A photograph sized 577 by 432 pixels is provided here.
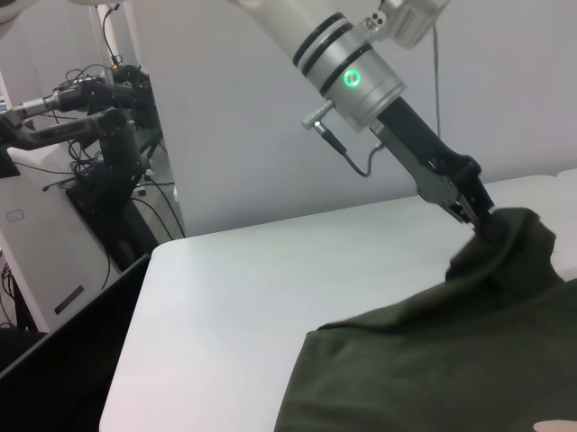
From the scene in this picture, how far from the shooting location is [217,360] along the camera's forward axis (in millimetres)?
492

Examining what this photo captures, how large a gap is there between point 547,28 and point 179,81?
1.709ft

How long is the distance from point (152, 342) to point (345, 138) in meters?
0.421

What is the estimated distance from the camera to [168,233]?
1.987 meters

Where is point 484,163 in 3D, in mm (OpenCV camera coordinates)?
(292, -85, 841)

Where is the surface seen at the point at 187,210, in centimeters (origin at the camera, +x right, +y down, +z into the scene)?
(-16.3, -1.3, 83.5)

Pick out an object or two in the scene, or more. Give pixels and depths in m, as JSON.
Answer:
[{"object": "sleeve", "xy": [505, 239], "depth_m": 0.505}, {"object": "black panel", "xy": [55, 360], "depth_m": 0.601}]

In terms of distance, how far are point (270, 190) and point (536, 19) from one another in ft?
1.466

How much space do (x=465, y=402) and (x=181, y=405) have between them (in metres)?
0.219

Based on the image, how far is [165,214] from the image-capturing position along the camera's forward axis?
6.616 ft

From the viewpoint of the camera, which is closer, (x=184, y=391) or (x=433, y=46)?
(x=184, y=391)

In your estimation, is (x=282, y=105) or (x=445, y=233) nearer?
(x=445, y=233)

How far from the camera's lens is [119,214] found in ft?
5.892

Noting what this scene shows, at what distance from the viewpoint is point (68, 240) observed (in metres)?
1.770

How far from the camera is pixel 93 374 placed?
65.7 centimetres

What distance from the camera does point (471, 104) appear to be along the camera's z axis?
80.7cm

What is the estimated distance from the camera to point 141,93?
166.3cm

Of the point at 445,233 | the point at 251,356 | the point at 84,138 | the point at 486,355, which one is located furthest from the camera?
the point at 84,138
